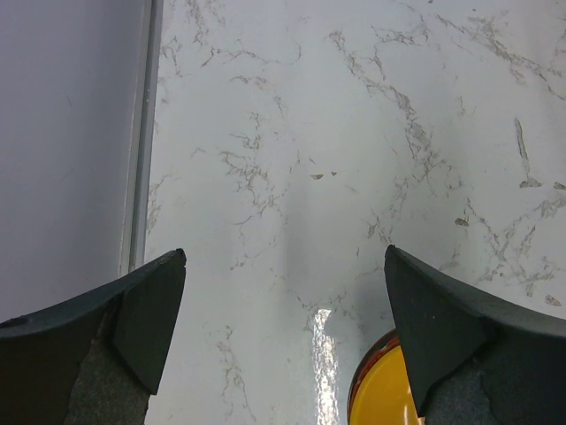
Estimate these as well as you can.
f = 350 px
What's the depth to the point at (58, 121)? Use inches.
12.7 in

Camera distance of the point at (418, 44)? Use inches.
12.6 in

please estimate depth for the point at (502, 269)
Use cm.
27.0 cm

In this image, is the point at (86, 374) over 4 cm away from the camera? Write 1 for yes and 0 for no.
1

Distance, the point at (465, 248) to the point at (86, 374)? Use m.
0.276 m

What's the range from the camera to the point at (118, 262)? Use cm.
38.9 cm

